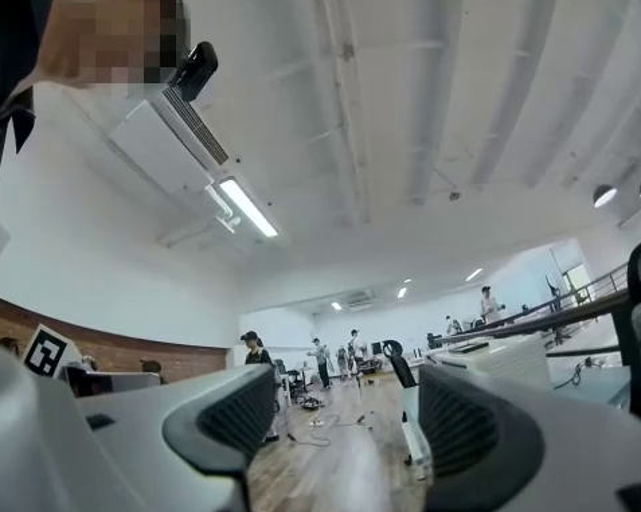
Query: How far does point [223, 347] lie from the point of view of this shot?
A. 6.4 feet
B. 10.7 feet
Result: B.
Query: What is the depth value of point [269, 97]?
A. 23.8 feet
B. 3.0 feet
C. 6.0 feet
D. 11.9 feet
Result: C.
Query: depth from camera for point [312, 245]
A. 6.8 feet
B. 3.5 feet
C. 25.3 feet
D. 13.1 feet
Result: D.
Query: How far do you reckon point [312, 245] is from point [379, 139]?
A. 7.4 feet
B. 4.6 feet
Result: A.
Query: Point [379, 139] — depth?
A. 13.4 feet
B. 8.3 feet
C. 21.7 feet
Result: B.
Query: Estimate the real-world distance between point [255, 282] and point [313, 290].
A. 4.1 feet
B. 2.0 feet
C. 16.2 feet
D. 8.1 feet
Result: A.
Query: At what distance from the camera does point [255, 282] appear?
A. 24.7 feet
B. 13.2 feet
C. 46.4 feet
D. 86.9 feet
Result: B.
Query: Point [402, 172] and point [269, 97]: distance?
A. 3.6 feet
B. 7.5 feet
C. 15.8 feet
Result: B.
